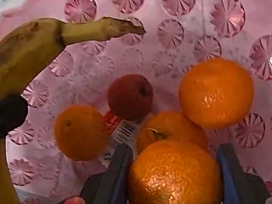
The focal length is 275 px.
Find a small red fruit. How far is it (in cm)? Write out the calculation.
Location: (130, 96)
Opposite edges: (130, 73), (130, 123)
Size in pixels = 123 - 73 = 50 px
Physical size: about 3.6 cm
Distance from the camera = focal length * physical size / size in pixels = 275 * 3.6 / 50 = 19.8 cm
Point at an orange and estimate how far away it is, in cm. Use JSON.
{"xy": [175, 186], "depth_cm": 9.2}
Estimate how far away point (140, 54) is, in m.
0.23
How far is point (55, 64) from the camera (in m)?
0.22
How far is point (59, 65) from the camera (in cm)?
22.1
